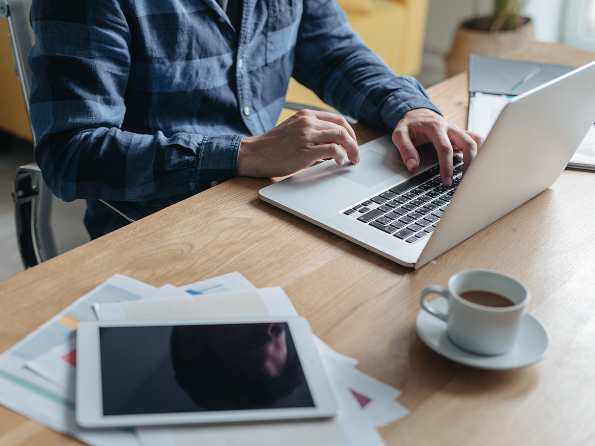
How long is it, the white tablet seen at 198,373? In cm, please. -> 24.8 cm.
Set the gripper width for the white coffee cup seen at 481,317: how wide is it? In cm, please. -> 10.7 cm.
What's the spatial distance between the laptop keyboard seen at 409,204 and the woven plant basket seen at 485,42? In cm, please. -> 239.3 cm.
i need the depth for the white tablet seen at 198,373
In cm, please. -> 96.7 cm.
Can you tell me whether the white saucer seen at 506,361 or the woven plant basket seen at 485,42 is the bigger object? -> The woven plant basket.
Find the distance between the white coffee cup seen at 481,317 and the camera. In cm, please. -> 97.4 cm.
